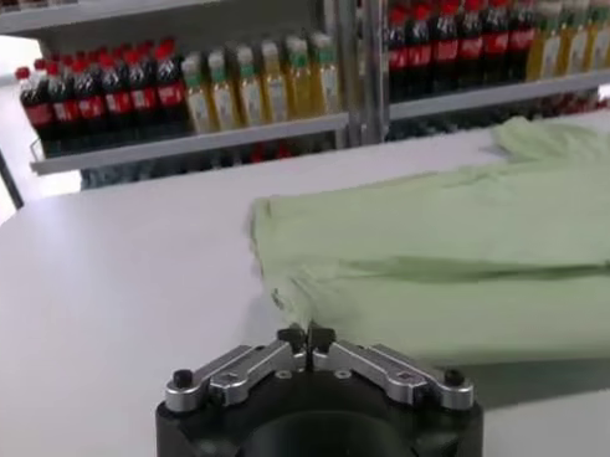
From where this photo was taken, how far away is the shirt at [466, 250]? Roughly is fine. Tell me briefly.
The distance from the camera to the shirt at [466, 250] is 35 cm.
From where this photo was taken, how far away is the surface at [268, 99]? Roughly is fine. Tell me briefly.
The distance from the camera to the surface at [268, 99] is 113 cm.
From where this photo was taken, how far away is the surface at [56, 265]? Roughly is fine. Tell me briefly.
The distance from the camera to the surface at [56, 265] is 43 cm.
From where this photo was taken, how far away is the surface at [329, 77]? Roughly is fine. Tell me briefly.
The distance from the camera to the surface at [329, 77] is 112 cm.
